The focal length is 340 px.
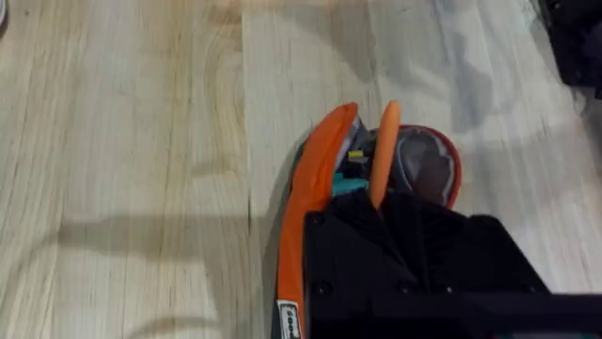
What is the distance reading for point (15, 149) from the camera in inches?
10.11

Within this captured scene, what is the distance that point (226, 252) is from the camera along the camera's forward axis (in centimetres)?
27.3

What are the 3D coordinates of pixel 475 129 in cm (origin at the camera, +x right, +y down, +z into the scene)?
(18.8, -4.6, 36.4)

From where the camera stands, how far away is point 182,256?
0.265 meters

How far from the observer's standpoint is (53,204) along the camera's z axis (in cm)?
25.3

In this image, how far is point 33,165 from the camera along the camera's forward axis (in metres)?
0.257

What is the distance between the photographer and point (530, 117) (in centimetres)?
38.7

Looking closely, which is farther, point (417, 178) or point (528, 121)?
point (528, 121)

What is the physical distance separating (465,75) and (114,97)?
1.160 ft

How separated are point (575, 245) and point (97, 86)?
1.581 ft

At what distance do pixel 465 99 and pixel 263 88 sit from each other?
8.62 inches

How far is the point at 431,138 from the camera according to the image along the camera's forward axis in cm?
25.3

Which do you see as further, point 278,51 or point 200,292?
point 278,51

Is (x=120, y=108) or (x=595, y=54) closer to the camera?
(x=120, y=108)

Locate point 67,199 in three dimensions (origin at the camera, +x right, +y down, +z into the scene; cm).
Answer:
(-17.3, 2.0, 25.6)

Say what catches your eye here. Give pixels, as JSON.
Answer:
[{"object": "pen", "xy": [383, 150]}]

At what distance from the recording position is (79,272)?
24.6 centimetres

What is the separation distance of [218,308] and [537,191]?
34.0 cm
